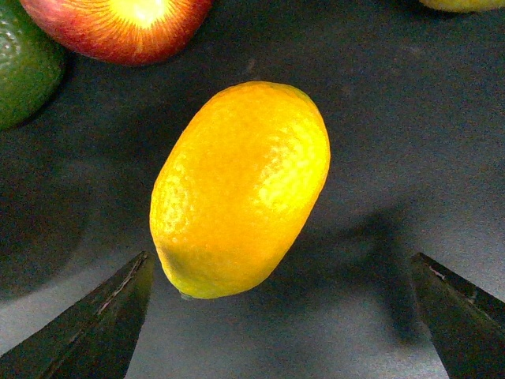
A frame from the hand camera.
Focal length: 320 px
I'm curious how wide the lemon is.
50 millimetres
Next: overall length of the lemon.
78 millimetres
How far does the black shelf deck lie from the point of view of this shot?
134 millimetres
